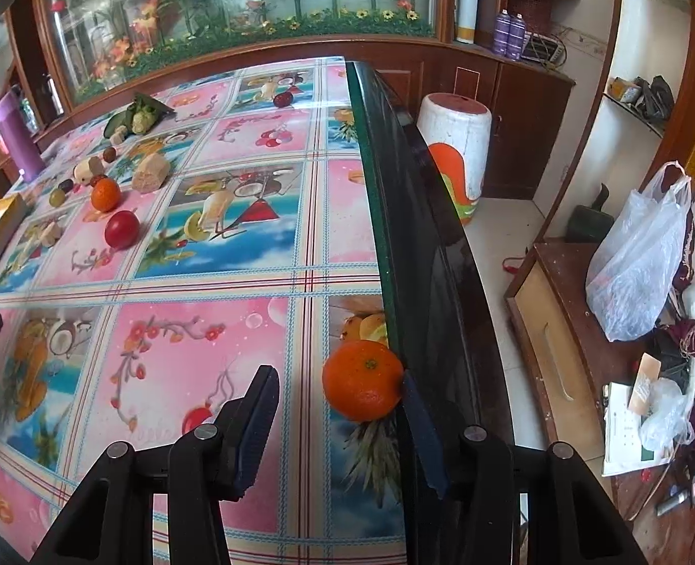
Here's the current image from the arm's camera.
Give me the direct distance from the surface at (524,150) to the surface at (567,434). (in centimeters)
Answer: The Euclidean distance from the surface at (524,150) to the surface at (567,434) measures 119.1 centimeters.
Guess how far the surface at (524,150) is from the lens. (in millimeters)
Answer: In camera coordinates, the surface at (524,150) has a depth of 1179 millimeters.
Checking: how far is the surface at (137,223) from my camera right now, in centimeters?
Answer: Relative to the camera, the surface at (137,223) sits at a depth of 20.6 centimeters.
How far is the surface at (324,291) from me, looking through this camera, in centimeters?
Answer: From the lens, the surface at (324,291) is about 17.6 centimeters away.
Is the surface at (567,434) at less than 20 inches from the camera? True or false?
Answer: false
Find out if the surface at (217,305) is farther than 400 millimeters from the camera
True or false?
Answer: false
